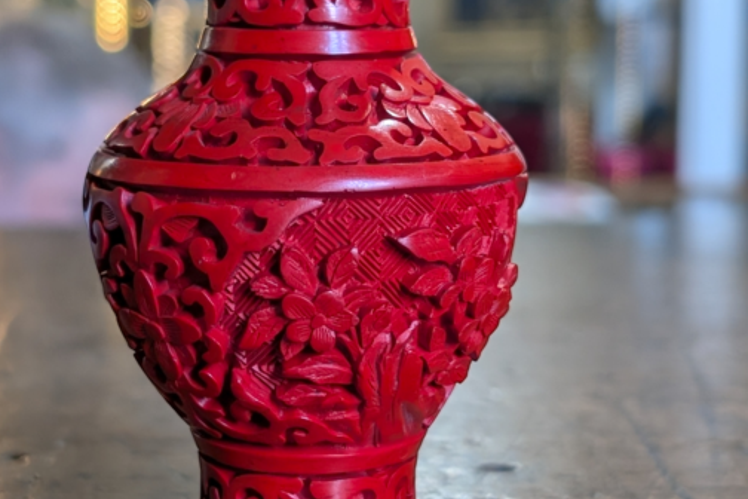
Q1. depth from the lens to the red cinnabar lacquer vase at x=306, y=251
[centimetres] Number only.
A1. 41.1

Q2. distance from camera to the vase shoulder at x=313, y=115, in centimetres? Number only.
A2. 41.8

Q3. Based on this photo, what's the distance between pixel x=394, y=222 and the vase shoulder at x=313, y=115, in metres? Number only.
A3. 0.026

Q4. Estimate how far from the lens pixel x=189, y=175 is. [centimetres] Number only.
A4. 41.5

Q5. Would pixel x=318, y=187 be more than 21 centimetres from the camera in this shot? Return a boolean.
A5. True

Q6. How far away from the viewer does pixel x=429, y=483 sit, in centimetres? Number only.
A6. 54.0

